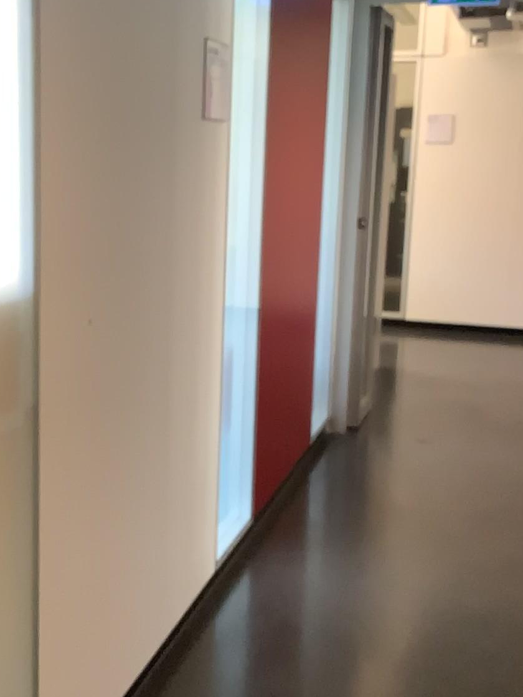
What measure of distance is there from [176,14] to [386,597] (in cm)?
192

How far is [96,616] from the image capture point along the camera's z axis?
2.31 meters

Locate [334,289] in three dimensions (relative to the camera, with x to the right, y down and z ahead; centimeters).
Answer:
(35, -29, 490)

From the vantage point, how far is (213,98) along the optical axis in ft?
9.45

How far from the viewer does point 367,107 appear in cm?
501

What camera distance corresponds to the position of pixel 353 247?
5.03 metres

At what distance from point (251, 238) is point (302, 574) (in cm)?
115

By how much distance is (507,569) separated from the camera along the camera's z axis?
355 cm

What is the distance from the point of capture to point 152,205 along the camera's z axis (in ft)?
8.04

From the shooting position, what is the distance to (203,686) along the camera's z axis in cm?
270

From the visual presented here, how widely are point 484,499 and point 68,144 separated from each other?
2.82m

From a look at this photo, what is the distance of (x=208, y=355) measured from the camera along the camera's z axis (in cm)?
306

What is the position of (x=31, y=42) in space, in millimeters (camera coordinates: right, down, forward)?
(-413, -552, 1774)

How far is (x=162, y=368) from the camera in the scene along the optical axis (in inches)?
104

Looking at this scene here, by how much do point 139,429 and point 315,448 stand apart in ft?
8.20

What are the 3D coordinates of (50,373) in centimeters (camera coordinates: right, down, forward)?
(-42, 5, 196)
